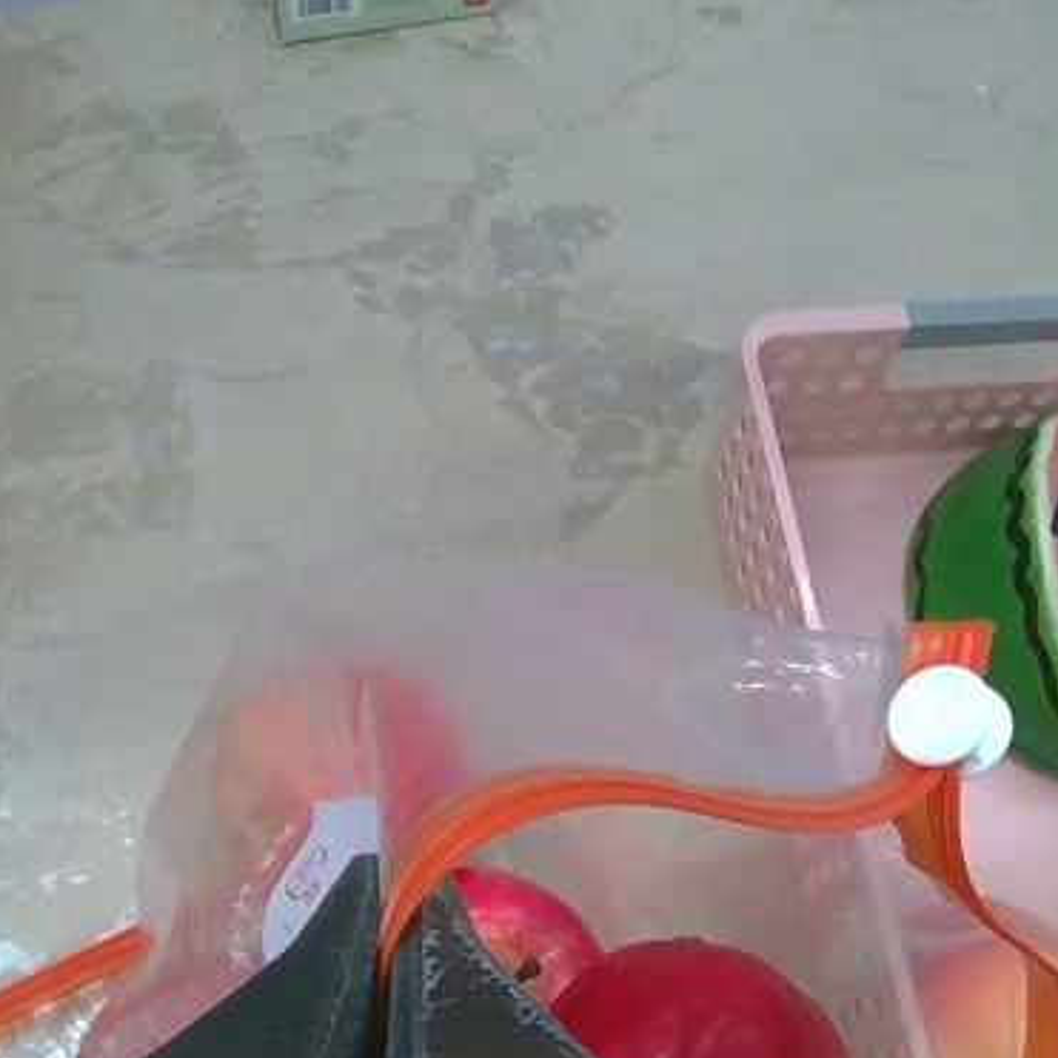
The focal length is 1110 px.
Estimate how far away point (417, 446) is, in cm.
45.7
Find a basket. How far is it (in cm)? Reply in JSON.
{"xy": [865, 406], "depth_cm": 43.1}
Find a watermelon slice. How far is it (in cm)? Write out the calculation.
Location: (988, 557)
Edges: (987, 451), (1026, 759)
Span in the image = √((1026 - 987)² + (759 - 451)²) = 310 px
Physical span ≈ 11.8 cm
Depth = focal length × physical span / span in the image = 1110 × 11.8 / 310 = 42.3 cm
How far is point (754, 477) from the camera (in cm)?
39.0
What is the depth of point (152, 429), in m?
0.451
